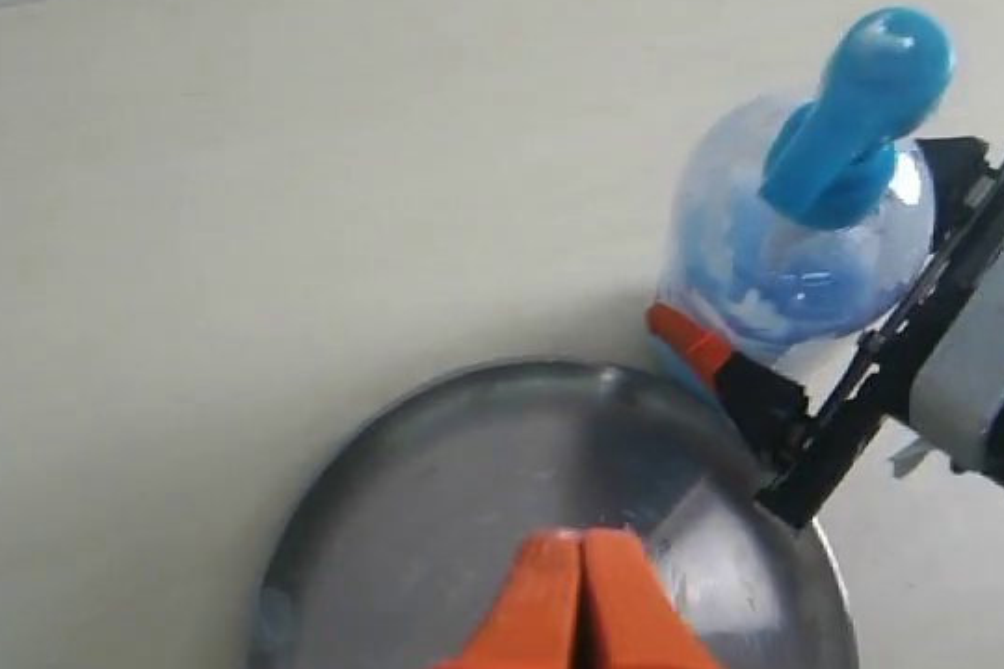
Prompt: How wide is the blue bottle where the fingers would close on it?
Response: Around 81 millimetres.

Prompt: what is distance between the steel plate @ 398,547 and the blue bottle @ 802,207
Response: Around 228 millimetres.

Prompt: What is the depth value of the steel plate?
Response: Around 394 millimetres.

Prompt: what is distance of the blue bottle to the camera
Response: Around 267 millimetres.

